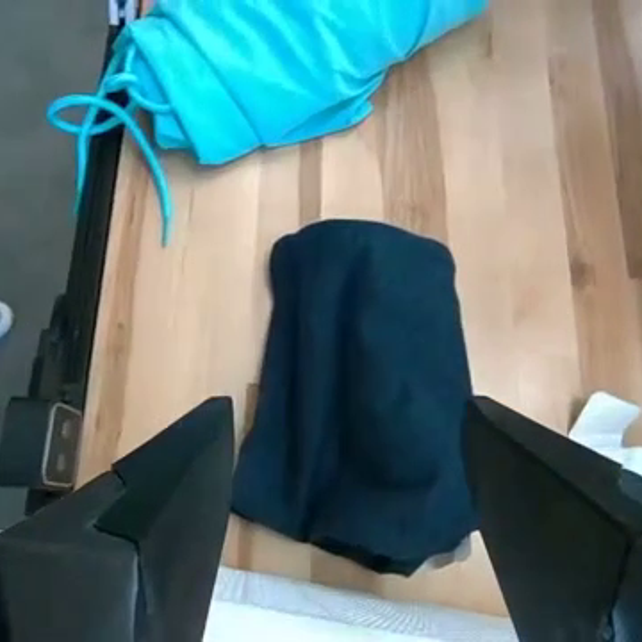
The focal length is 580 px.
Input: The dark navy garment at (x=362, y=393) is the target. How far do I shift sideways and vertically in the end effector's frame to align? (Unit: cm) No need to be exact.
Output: 3cm right and 9cm down
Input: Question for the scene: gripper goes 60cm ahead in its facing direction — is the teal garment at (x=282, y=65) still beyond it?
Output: No
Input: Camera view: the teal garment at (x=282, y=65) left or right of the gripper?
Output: Left
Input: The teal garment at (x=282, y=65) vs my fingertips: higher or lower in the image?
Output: Higher
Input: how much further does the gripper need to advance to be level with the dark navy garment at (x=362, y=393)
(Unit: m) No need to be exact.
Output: 0.19m
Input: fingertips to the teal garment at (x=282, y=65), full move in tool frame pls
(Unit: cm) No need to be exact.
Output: 2cm left, 8cm up and 32cm forward
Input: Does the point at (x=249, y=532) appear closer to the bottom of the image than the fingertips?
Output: Yes
